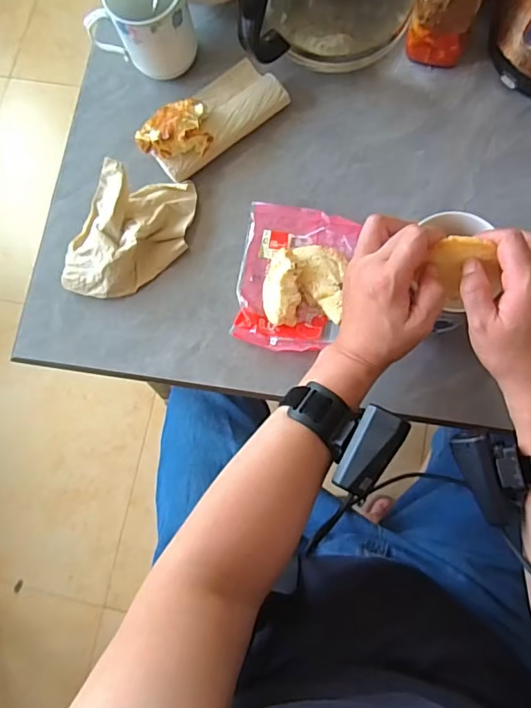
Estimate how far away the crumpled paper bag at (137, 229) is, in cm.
51.6
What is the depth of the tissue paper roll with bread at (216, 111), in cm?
53.7
